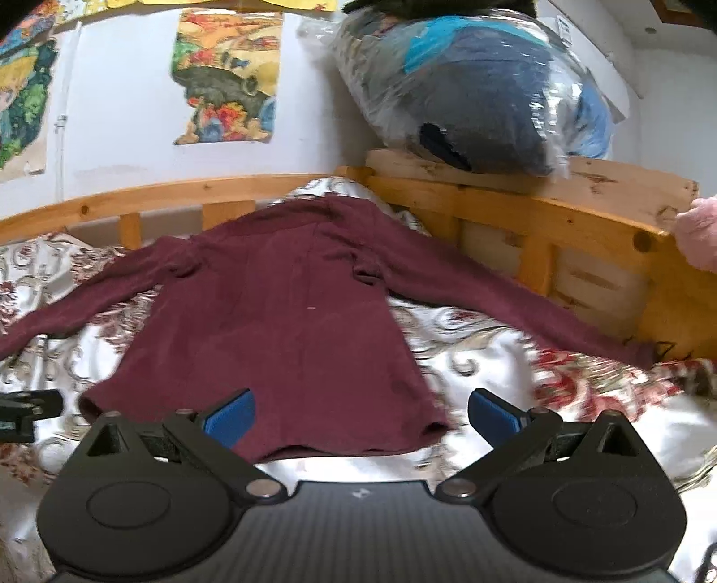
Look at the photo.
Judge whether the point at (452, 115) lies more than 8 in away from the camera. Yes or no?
yes
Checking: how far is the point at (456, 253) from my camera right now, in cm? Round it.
Depth: 49 cm.
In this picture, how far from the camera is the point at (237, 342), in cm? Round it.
37 cm, roughly.
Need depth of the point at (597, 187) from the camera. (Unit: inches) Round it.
It's 12 in away.
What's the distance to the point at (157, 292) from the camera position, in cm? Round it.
It's 44 cm away.
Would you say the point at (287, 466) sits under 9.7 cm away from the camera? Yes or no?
no
